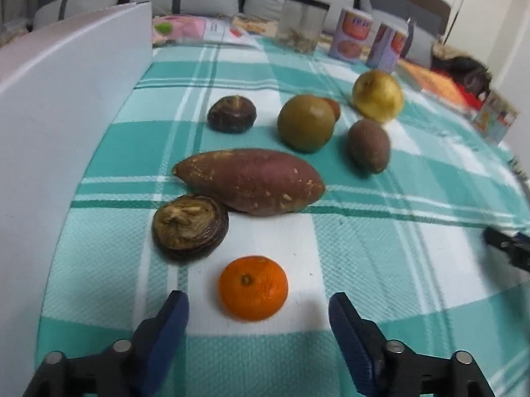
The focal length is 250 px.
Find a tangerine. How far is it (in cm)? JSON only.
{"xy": [253, 288], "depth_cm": 11.0}
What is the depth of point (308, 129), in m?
0.182
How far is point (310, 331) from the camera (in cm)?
12.3
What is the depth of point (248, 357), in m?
0.112
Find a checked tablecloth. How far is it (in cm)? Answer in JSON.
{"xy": [260, 389], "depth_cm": 10.4}
